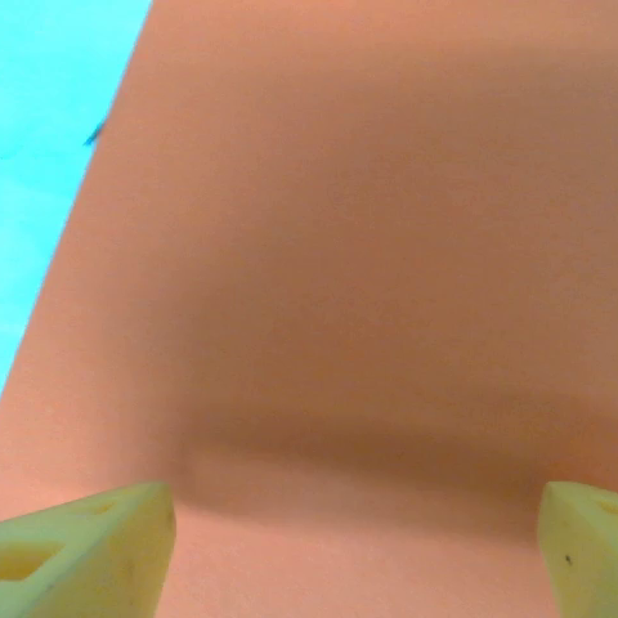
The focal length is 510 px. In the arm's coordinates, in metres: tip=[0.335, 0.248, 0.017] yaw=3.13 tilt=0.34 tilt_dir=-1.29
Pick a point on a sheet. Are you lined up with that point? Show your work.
Sheet: pixel (380, 232)
Where the gripper would land: (359, 498)
Error right in the picture ≈ 0.004 m
Error up in the picture ≈ 0.049 m
Picture right, in the arm's axes = (cos(yaw), sin(yaw)) = (cos(3.13), sin(3.13)) = (-1.000, 0.012)
Picture up, in the arm's axes = (-sin(yaw), cos(yaw)) = (-0.012, -1.000)
Move = error right × picture right + error up × picture up = 0.004 × (-1.000, 0.012) + 0.049 × (-0.012, -1.000) = (-0.005, -0.049) m
New position = tip + move = (0.335, 0.248) + (-0.005, -0.049) = (0.330, 0.199) m
Distance to move = √((-0.005)² + (-0.049)²) = 0.049 m
Lined up (within 0.02 m)? 0.049 ≥ 0.02, so no
